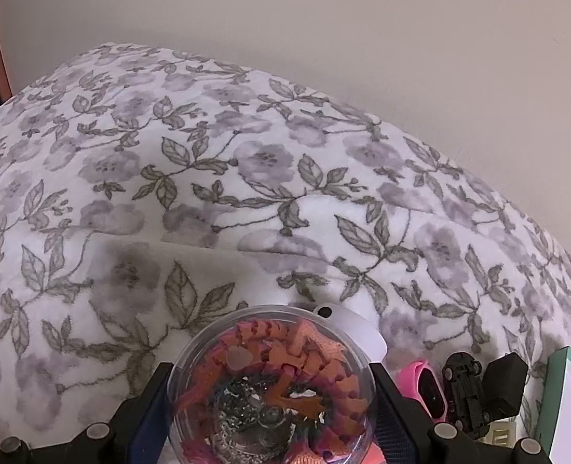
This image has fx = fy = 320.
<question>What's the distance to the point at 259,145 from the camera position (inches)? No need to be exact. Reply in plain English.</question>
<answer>The estimated depth of the point at 259,145 from the camera is 14 in.</answer>
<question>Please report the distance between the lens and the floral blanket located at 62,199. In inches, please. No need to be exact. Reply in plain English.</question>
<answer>The camera is separated from the floral blanket located at 62,199 by 11 in.</answer>
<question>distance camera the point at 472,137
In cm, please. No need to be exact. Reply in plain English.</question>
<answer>The point at 472,137 appears at a camera distance of 38 cm.</answer>
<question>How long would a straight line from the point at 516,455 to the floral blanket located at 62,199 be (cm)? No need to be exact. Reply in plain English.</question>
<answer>The 3D distance between the point at 516,455 and the floral blanket located at 62,199 comes to 37 cm.</answer>
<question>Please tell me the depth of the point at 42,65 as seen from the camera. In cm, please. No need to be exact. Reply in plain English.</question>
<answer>In camera coordinates, the point at 42,65 has a depth of 69 cm.</answer>
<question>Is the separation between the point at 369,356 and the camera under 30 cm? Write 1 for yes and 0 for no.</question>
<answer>1</answer>
